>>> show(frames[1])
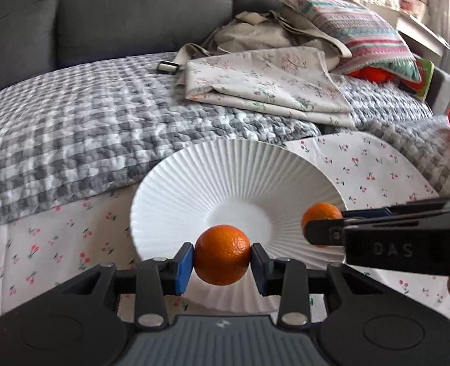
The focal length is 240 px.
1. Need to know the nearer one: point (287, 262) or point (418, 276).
point (287, 262)
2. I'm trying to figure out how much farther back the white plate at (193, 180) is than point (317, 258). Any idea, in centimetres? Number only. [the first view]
7.6
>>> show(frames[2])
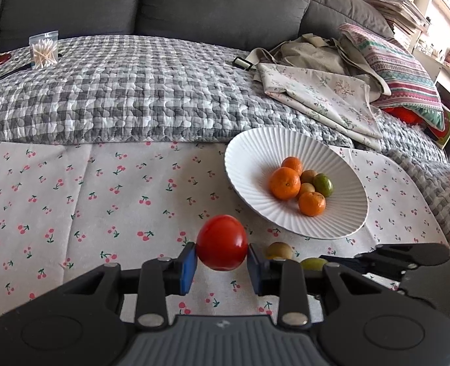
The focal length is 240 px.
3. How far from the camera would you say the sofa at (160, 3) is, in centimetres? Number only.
63.1
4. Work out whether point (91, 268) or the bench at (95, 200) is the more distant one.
bench at (95, 200)
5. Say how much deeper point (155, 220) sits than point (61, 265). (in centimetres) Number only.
7.1
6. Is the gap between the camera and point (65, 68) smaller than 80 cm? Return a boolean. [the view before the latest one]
true
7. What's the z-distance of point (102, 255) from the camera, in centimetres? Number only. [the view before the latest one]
21.9
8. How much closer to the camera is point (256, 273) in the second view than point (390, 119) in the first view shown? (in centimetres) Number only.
36.0
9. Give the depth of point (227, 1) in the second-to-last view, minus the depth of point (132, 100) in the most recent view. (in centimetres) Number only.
29.5
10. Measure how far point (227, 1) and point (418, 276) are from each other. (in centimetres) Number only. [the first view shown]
86.1
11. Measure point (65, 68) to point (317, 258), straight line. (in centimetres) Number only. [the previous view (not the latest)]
75.3
